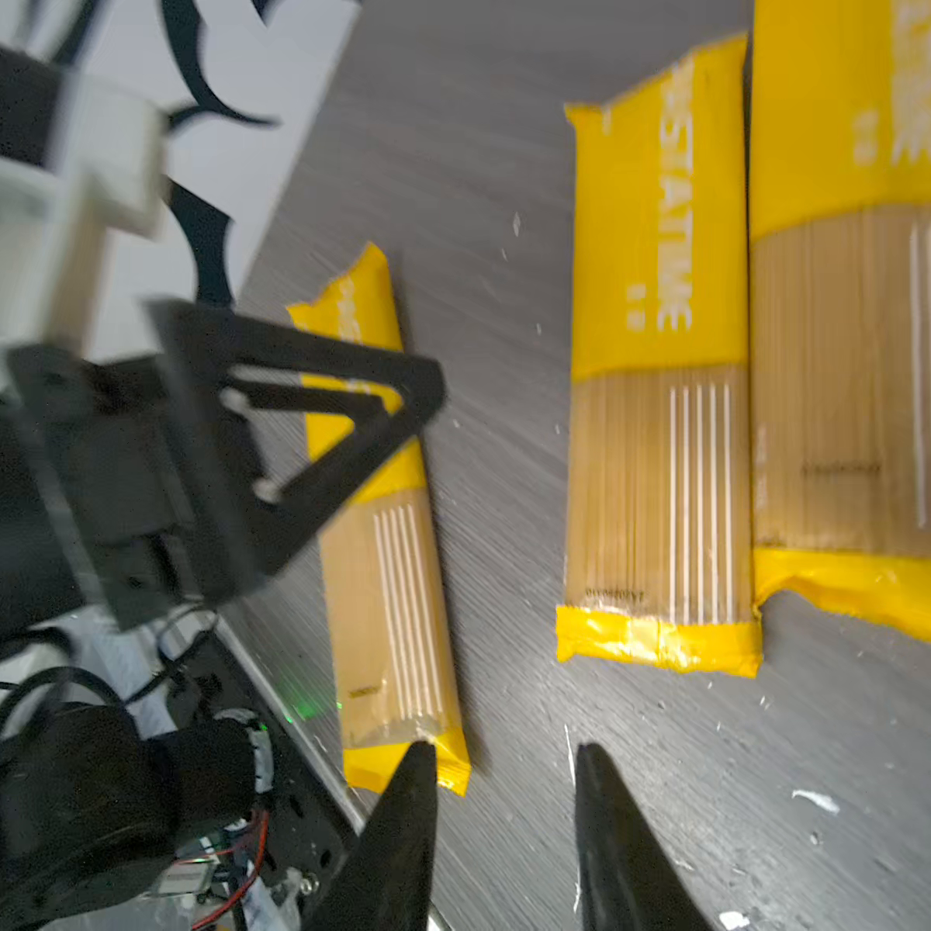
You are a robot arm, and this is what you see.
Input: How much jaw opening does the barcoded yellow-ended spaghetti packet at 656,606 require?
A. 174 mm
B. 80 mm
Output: B. 80 mm
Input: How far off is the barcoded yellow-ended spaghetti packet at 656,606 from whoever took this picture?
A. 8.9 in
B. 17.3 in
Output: A. 8.9 in
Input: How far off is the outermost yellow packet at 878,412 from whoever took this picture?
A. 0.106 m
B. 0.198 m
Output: B. 0.198 m
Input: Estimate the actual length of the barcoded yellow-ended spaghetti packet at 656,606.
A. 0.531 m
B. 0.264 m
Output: B. 0.264 m
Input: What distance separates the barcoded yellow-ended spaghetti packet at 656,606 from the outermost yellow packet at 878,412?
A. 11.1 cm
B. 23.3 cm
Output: A. 11.1 cm
